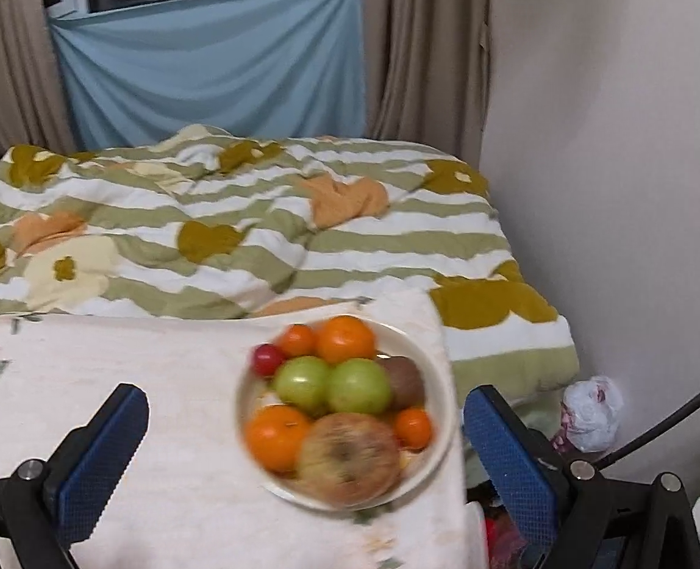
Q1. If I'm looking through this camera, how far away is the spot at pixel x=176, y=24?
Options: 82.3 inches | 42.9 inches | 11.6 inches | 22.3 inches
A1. 42.9 inches

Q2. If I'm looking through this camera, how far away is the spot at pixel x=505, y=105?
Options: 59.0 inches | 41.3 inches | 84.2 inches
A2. 41.3 inches

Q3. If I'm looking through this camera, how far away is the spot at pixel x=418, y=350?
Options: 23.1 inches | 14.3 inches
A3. 14.3 inches

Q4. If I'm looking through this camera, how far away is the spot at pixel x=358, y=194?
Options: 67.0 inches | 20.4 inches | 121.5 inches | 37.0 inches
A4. 37.0 inches

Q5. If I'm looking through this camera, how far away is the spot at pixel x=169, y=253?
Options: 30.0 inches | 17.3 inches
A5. 30.0 inches

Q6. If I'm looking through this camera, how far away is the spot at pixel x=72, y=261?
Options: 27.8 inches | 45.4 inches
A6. 27.8 inches

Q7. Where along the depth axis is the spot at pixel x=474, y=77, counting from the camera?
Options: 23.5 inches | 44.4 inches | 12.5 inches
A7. 44.4 inches

